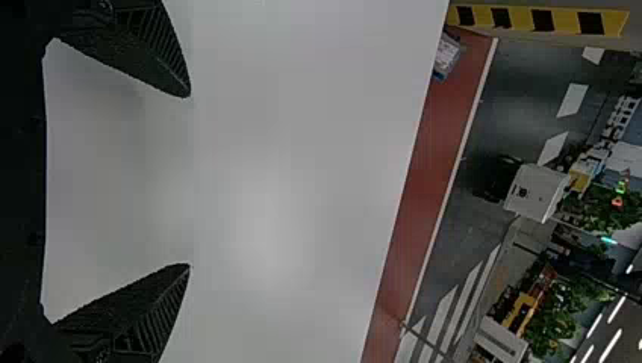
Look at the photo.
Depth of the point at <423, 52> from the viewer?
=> 35.8 centimetres
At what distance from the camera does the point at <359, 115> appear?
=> 32.4 centimetres
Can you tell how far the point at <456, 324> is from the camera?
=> 525.7 centimetres
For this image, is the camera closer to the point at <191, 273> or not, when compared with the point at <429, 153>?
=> yes
